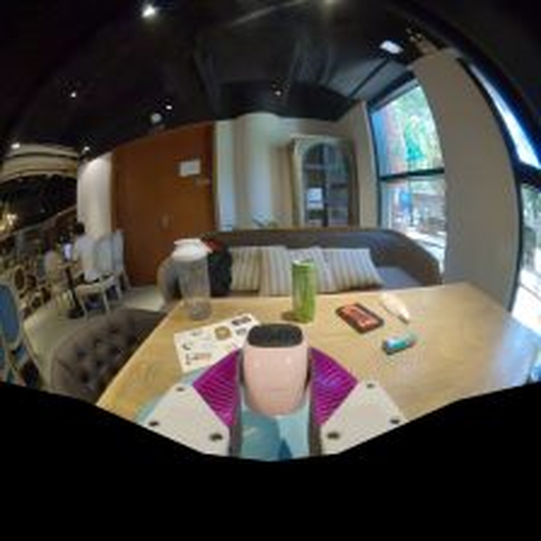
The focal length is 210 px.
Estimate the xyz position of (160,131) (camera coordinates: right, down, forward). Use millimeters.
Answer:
(-1684, -2111, 2354)

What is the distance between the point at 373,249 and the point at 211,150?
2.614 meters

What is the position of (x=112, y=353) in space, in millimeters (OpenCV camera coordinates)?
(-585, 309, 560)

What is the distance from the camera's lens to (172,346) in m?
0.429

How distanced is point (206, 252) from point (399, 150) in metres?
2.301

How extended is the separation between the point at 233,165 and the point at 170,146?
3.660ft

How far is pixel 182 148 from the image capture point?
2618mm

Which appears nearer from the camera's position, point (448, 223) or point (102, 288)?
point (448, 223)

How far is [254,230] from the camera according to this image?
1.638 m

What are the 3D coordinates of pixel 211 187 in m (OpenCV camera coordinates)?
(-0.871, -1.210, 2.843)

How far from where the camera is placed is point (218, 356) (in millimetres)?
401

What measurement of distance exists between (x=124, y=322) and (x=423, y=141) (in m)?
2.509

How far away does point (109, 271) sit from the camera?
2031 mm

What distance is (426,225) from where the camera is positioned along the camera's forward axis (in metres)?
1.549

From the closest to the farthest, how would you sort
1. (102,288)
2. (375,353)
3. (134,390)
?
(134,390) < (375,353) < (102,288)

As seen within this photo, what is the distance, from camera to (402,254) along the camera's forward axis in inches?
53.91

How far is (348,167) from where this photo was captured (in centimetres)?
247.2

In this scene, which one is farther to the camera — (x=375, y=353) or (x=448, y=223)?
(x=448, y=223)

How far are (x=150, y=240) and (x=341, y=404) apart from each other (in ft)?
11.337

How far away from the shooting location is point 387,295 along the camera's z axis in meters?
0.569

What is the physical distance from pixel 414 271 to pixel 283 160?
2.294 meters

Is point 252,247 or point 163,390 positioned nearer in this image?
point 163,390

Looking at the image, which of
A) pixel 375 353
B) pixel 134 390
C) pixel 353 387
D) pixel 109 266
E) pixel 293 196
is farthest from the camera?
pixel 293 196
